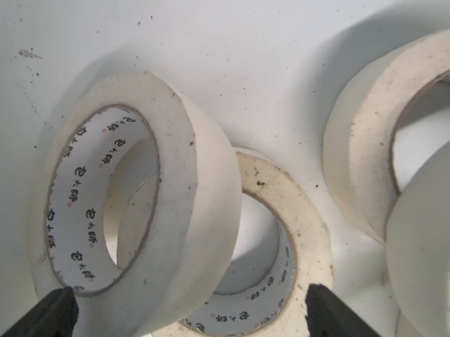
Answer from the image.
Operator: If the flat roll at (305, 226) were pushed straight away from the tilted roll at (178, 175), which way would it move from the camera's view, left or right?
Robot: Right
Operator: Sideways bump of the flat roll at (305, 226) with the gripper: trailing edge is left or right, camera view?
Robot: Left
